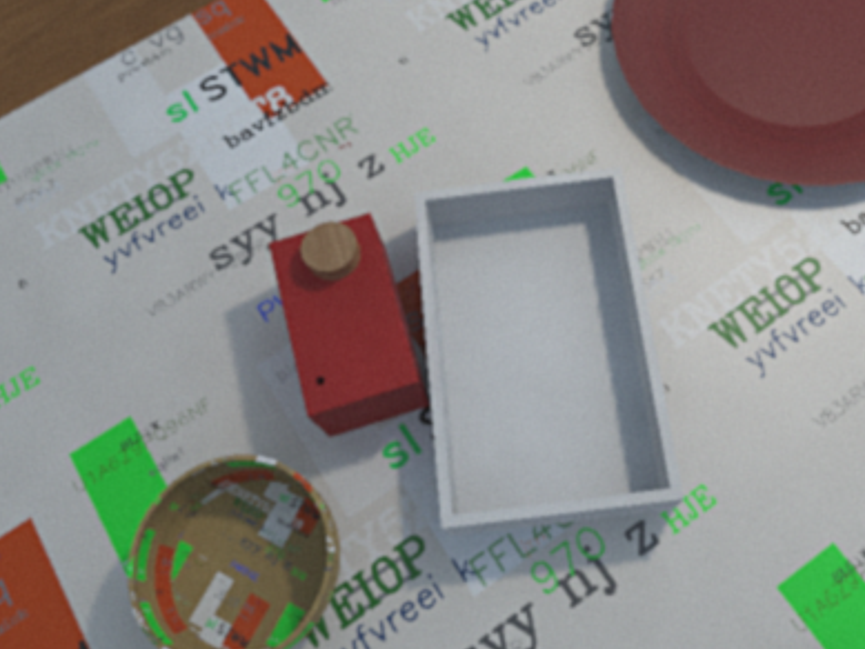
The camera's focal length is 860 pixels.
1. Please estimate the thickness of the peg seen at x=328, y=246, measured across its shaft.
2.9 centimeters
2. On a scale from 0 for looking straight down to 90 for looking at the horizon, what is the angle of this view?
21 deg
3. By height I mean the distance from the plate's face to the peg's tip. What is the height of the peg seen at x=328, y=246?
1.2 centimeters
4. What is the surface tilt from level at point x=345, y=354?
0 deg
